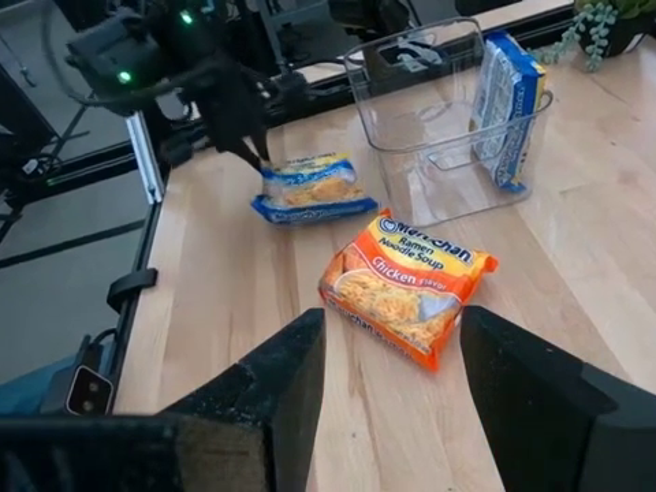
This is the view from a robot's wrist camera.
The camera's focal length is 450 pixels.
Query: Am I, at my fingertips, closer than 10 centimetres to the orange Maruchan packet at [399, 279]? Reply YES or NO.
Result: NO.
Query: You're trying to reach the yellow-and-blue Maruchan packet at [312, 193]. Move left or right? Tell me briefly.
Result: Hmm, left.
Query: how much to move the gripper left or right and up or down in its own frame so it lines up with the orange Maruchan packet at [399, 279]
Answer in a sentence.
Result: Aligning the claw with the orange Maruchan packet at [399, 279] in the gripper's frame takes 3 centimetres to the right and 10 centimetres down.
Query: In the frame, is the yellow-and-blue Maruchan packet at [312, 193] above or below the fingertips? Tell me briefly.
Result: The yellow-and-blue Maruchan packet at [312, 193] appears above the fingertips in the frame.
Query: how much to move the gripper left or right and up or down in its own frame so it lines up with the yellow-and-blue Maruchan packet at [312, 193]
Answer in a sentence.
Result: Move 5 centimetres to the left and 6 centimetres down.
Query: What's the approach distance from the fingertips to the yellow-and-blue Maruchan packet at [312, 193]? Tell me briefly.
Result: Something like 38 centimetres.
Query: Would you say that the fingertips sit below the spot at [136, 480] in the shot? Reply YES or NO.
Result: NO.
